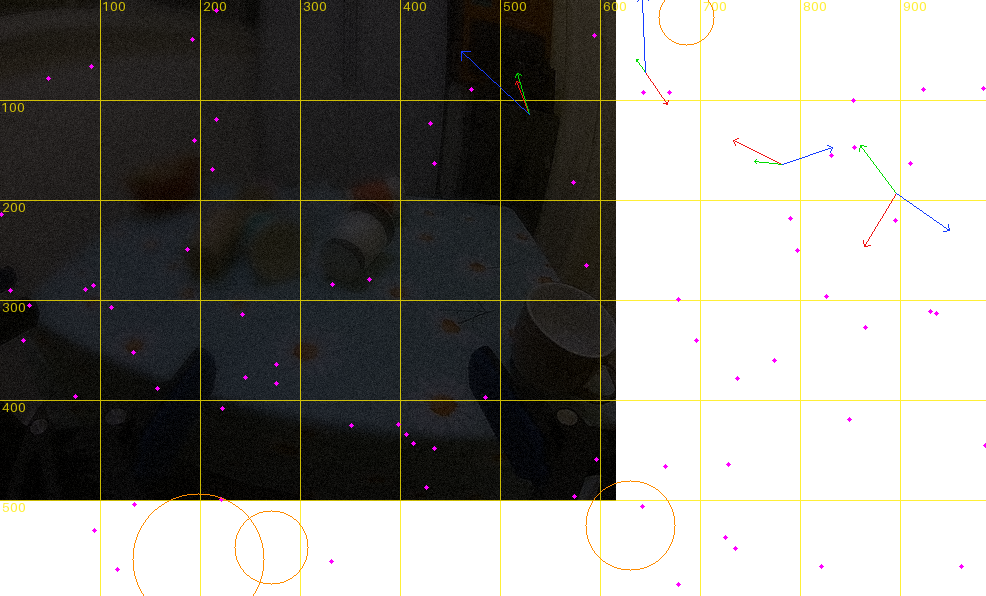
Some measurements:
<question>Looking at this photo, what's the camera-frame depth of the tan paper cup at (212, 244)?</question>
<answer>0.382 meters</answer>
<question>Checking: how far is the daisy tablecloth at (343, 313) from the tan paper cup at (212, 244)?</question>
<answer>0.182 meters</answer>
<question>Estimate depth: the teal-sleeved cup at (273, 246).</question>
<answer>0.369 meters</answer>
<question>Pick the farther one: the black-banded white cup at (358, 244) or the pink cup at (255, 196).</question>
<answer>the pink cup</answer>
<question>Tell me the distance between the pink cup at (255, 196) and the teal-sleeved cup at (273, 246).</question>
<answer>0.156 meters</answer>
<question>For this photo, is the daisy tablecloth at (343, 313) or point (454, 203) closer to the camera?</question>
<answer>the daisy tablecloth at (343, 313)</answer>
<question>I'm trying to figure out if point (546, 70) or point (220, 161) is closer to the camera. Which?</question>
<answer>point (546, 70)</answer>
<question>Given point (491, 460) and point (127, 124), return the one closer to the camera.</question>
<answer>point (491, 460)</answer>
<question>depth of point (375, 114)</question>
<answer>1.556 meters</answer>
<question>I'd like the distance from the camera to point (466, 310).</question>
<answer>0.315 meters</answer>
